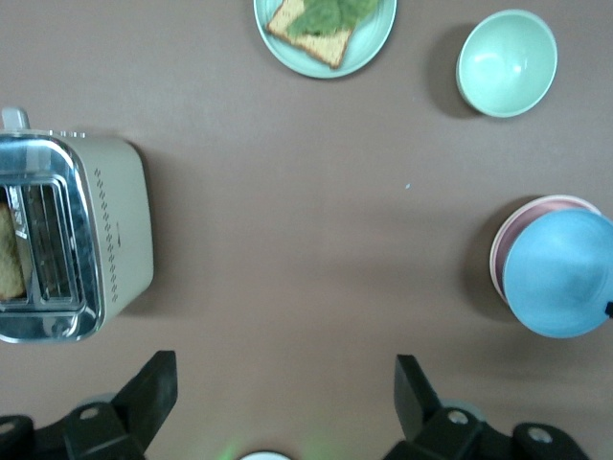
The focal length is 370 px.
[request] how far away is the point at (306, 344) from the camera in this shot
(A) 1346 mm (B) 643 mm
[reply] B
[request] how far away is the point at (420, 103) from the camera in this shot
(A) 1138 mm (B) 800 mm (C) 396 mm (D) 563 mm
[reply] D
[request] how far away is the point at (370, 105) from the camera in this shot
(A) 365 mm (B) 1339 mm (C) 563 mm (D) 868 mm
[reply] C
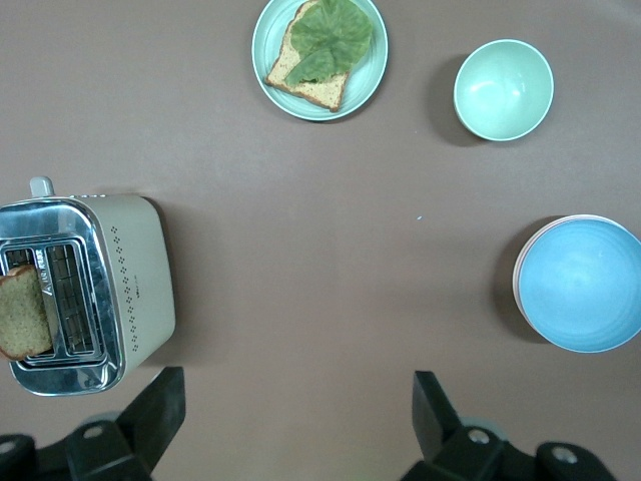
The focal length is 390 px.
[request] how far away is the point at (505, 23) from the camera in this shot
(A) 821 mm (B) 567 mm
[reply] B
[request] how far away is the point at (229, 98) from the camera in this shot
(A) 600 mm (B) 1293 mm
[reply] A
[request] how far away is the point at (405, 288) from the camera in this shot
(A) 1026 mm (B) 627 mm (C) 1680 mm
[reply] B
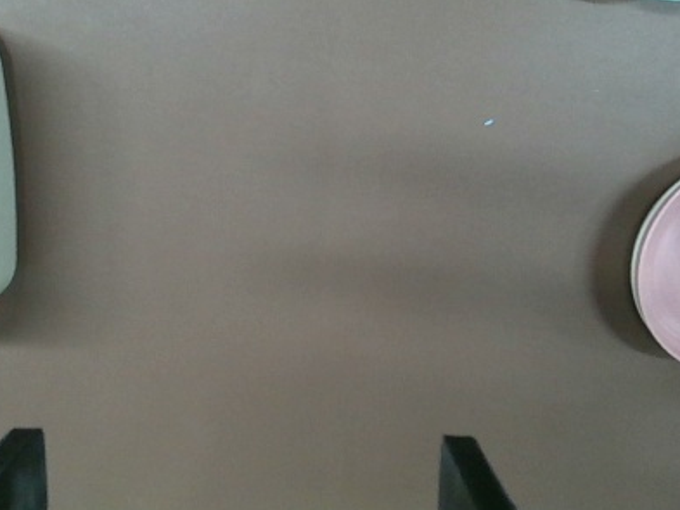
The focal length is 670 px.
[request] how far away is the point at (57, 218) from the camera in this shot
(A) 852 mm (B) 1260 mm (C) 390 mm (D) 576 mm
[reply] D
[request] how far away is the point at (239, 109) from the camera in this shot
(A) 1010 mm (B) 563 mm
[reply] B
[request] how far away is the point at (82, 286) from the camera in this shot
(A) 596 mm (B) 1099 mm
[reply] A
